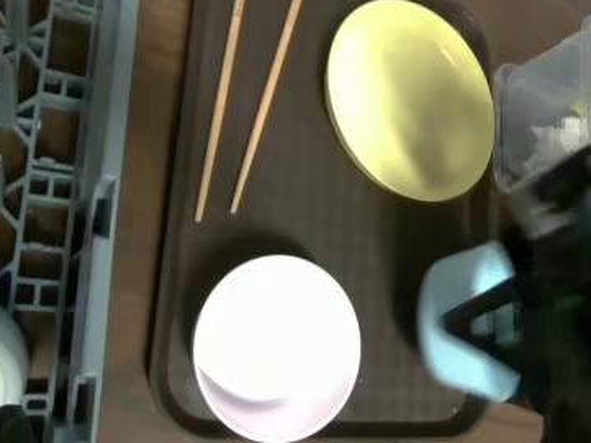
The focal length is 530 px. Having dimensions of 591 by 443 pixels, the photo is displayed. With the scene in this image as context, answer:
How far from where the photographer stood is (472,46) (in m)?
0.540

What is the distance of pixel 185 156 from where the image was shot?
0.385 metres

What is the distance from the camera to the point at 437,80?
508 millimetres

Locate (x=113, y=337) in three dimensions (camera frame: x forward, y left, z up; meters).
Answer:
(0.340, 0.119, -0.076)

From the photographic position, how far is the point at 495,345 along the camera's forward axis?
341 mm

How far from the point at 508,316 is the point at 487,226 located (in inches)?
7.81

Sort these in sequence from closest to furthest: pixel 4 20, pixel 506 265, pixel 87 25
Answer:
pixel 4 20, pixel 87 25, pixel 506 265

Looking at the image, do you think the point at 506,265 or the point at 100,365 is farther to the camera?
the point at 506,265

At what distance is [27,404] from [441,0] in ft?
1.636

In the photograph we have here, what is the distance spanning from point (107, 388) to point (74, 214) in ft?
0.369

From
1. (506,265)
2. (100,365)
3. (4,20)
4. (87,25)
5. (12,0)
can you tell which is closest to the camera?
(100,365)

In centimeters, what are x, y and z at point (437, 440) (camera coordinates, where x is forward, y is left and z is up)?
(43.7, -11.8, -18.2)

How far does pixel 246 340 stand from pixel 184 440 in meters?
0.078

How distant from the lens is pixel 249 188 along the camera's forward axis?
404mm

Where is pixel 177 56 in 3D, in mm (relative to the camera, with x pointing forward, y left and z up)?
(396, 88, 122)

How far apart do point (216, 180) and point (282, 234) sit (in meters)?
0.065

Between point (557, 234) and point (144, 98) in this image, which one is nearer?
point (557, 234)

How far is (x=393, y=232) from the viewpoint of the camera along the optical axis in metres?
0.459

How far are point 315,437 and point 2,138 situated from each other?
297 millimetres

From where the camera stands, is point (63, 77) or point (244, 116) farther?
point (244, 116)

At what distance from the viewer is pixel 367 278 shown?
439 mm

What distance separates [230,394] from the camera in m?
0.359

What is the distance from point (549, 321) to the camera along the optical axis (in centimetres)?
28.6
